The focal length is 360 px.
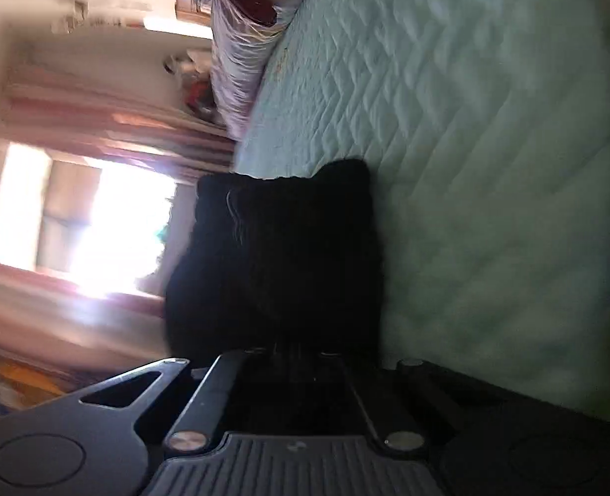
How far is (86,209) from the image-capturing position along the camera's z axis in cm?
246.8

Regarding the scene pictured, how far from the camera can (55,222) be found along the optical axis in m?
2.361

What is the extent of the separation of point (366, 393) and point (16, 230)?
3.079 m

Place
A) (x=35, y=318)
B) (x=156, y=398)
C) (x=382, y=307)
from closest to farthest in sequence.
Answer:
(x=156, y=398), (x=382, y=307), (x=35, y=318)

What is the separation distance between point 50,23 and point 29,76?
0.463 metres

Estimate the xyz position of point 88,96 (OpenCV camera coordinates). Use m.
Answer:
(-1.573, -1.100, 2.210)

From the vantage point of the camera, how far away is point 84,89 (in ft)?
7.183

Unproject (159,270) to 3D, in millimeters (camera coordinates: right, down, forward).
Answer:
(-1045, 166, 2532)

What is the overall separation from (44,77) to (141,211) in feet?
4.488

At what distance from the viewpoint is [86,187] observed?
8.118 feet

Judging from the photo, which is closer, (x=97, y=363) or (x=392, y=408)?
(x=392, y=408)

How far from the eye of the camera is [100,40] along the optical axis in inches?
83.92

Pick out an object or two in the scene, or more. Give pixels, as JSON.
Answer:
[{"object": "quilt", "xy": [470, 145]}, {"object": "black garment", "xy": [282, 260]}]

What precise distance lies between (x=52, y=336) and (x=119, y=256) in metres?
0.808

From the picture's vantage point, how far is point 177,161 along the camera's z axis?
2.481 m

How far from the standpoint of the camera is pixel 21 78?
2.016 m

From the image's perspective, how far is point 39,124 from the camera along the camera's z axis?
2.222 m
